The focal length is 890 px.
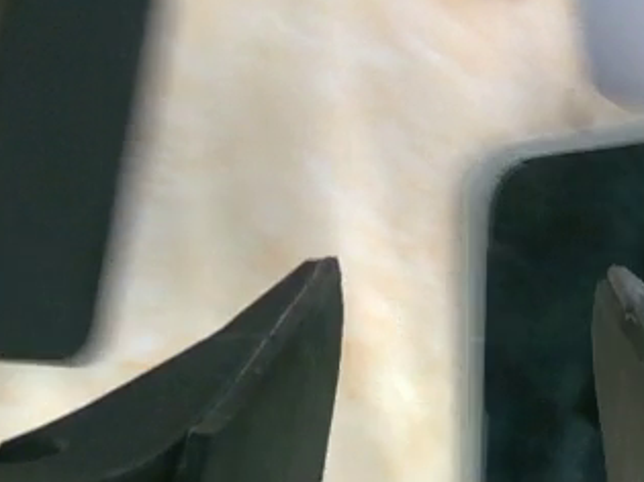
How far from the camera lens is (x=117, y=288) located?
340 mm

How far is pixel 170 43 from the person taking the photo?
35.9 cm

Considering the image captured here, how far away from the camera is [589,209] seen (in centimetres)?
19.8

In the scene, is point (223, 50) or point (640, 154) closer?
point (640, 154)

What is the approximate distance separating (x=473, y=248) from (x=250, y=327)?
8.5 centimetres

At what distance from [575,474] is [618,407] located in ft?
0.371

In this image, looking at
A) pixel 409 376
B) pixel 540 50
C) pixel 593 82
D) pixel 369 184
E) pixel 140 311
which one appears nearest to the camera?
pixel 140 311

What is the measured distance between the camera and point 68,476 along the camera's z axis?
0.213 feet

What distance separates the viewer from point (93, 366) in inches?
13.05

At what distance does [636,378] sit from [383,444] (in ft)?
1.243

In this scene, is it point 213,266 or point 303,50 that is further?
point 303,50

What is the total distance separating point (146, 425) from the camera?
8.5 centimetres

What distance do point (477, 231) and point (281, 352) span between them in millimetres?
92

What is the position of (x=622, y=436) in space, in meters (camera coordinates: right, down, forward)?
(0.040, 0.026, 0.114)

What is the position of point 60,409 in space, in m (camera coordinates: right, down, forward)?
(-0.087, 0.057, 0.322)

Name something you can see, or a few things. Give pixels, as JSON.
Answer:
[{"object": "phone", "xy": [577, 356]}]

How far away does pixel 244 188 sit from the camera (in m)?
0.393

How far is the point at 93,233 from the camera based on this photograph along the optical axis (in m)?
0.323
